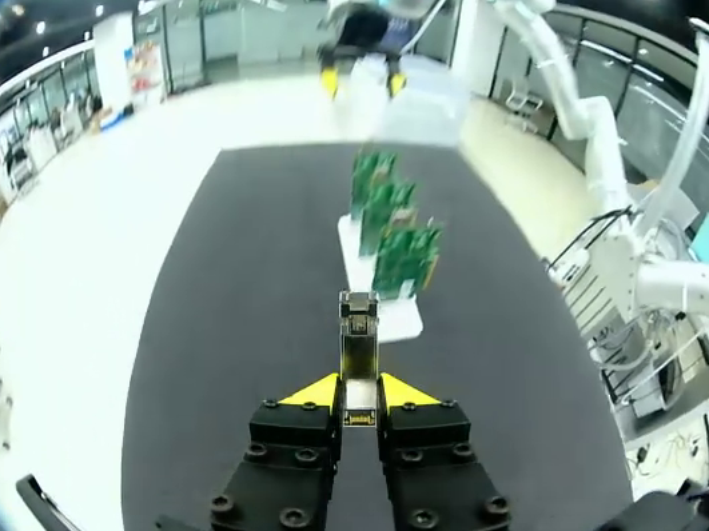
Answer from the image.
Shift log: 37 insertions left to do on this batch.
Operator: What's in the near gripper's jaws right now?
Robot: A small metallic rectangular module
Operator: Are the camera and the spot at pixel (237, 390) separated by more than 0.2 m? Return a boolean.
Robot: true
Operator: What's the distance from my viewpoint to the spot at pixel (285, 120) in metres?
Robot: 2.870 m
Operator: From where the camera stands, is the spot at pixel (577, 98) or the spot at pixel (152, 263) closer?
Robot: the spot at pixel (577, 98)
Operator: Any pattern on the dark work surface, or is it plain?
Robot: It looks plain dark grey with no obvious pattern.
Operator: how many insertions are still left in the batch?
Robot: There are 37 insertions left.
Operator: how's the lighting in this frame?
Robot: Bright, with the pale floor washed out
Operator: I need to know which is nearer the camera, the spot at pixel (258, 55) or the optical module @ (361, 348).
Robot: the optical module @ (361, 348)
